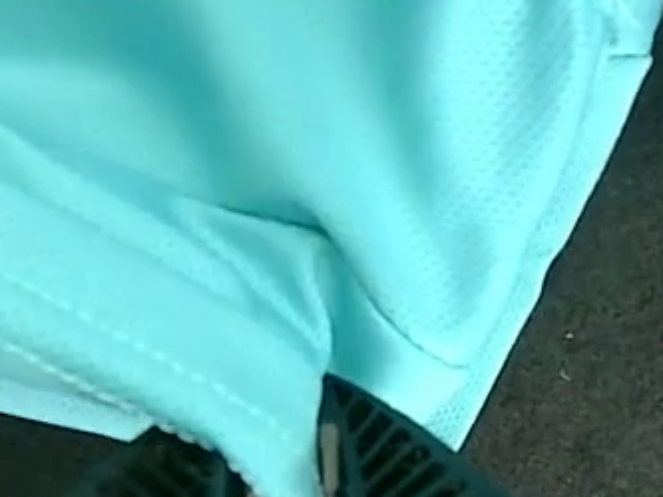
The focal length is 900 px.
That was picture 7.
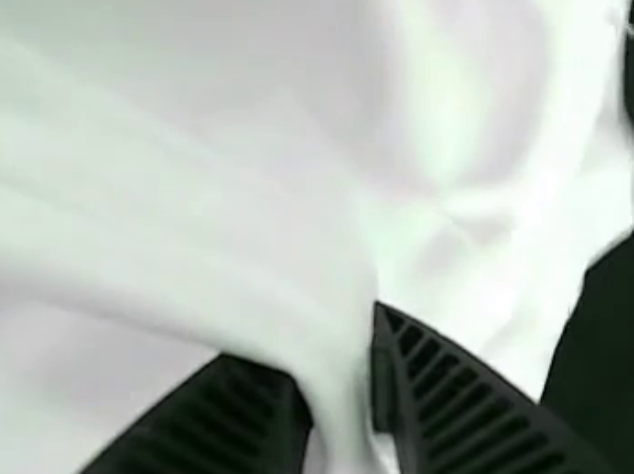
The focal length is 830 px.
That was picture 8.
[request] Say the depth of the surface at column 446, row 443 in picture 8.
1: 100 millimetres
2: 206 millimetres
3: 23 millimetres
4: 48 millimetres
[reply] 1
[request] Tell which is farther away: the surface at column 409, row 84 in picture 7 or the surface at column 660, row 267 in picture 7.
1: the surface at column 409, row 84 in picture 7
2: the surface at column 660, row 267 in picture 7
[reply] 2
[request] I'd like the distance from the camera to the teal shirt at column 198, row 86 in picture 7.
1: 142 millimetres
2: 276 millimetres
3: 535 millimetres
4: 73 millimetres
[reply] 1
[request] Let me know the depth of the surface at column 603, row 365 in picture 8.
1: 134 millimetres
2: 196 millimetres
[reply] 2
